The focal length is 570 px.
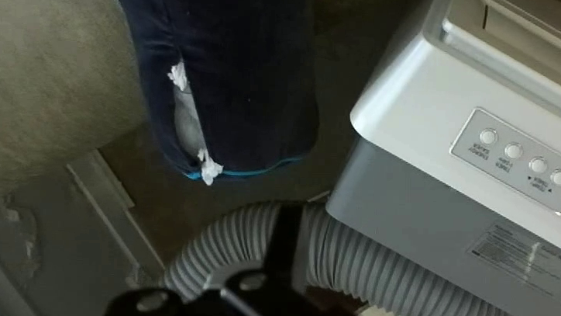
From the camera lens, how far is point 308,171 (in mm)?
1383

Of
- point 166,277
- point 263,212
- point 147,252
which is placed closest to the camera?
point 263,212

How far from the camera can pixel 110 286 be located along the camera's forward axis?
151.3cm

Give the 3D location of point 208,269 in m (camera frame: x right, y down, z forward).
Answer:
(-0.106, 0.169, 0.883)

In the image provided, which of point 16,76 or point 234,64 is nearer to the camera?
point 234,64

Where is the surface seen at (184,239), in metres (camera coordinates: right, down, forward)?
(-0.271, 0.233, 1.682)

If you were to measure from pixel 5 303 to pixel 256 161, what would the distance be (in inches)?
36.04

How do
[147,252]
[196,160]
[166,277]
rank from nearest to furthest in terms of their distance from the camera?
[196,160], [166,277], [147,252]

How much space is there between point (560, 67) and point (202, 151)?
1.153 feet

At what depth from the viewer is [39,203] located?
1440 millimetres

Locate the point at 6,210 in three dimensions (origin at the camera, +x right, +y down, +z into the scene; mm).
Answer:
(-600, 115, 1353)

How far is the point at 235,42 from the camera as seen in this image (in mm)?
510

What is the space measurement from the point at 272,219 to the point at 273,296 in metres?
0.751

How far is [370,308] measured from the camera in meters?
0.899

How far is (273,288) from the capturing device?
0.115m

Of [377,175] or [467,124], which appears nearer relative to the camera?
[467,124]

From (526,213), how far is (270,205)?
0.462m

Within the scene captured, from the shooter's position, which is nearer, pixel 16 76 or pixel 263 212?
pixel 16 76

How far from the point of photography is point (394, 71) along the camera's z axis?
0.493 metres

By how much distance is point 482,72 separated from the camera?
0.471m

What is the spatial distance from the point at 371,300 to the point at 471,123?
40.4cm

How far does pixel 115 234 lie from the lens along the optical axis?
1608 mm

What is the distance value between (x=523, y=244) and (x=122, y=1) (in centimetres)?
44.1
